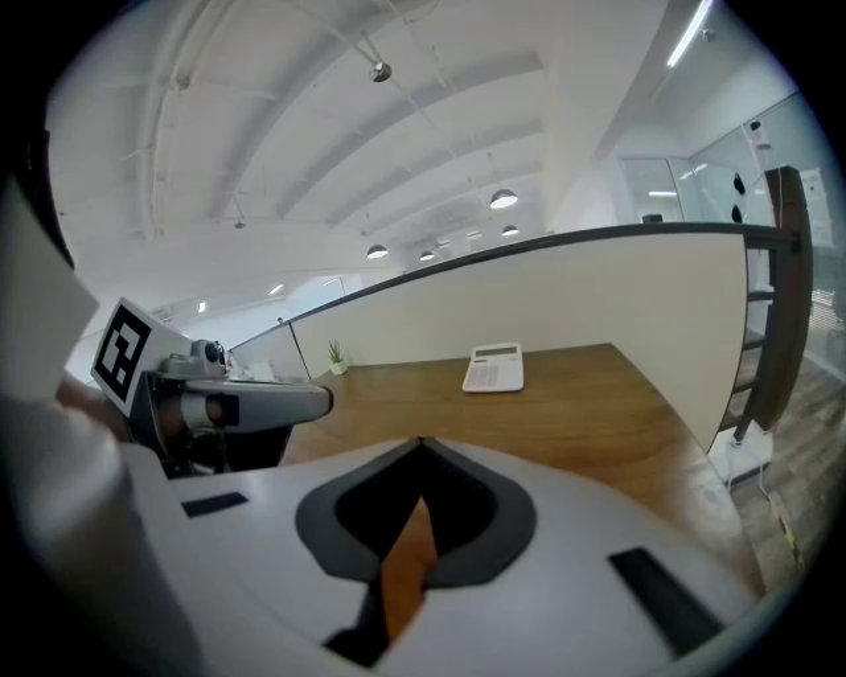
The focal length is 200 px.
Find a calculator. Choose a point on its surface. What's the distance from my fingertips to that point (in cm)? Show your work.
Where the fingertips would meet: pixel (412, 432), depth ~ 10.7 cm
Calculator: pixel (496, 372), depth ~ 40.1 cm
Forward = object depth - fingertip depth = 40.1 - 10.7 = 29.4 cm
Right of the fingertips ~ 15.6 cm
Down from the fingertips ~ 1.8 cm
Distance = sqrt(forward**2 + right**2 + down**2) = sqrt(29.4**2 + 15.6**2 + 1.8**2) = 33.3 cm
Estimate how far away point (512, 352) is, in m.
0.437
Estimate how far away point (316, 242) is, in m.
4.469
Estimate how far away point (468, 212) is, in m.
4.695
